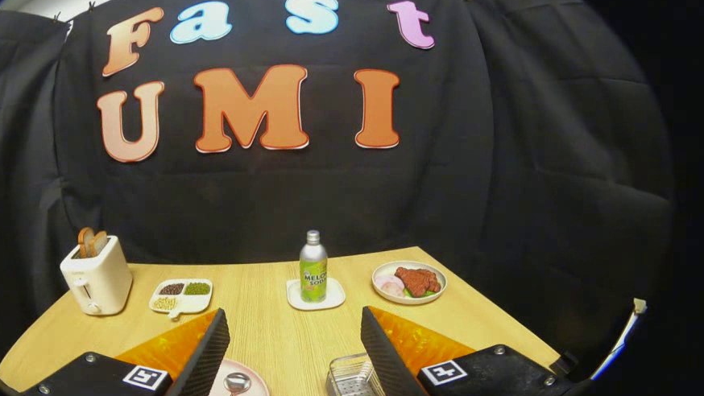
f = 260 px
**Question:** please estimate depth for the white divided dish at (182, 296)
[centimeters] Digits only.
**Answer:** 49.3

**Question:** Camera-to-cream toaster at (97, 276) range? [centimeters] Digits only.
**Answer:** 33.3

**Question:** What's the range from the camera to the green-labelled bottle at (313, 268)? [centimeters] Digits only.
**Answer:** 53.1

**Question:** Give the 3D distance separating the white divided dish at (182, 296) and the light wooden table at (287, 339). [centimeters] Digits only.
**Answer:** 29.1

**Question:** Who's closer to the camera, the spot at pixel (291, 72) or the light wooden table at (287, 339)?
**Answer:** light wooden table at (287, 339)

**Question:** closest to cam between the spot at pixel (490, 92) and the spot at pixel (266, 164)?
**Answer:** spot at pixel (266, 164)

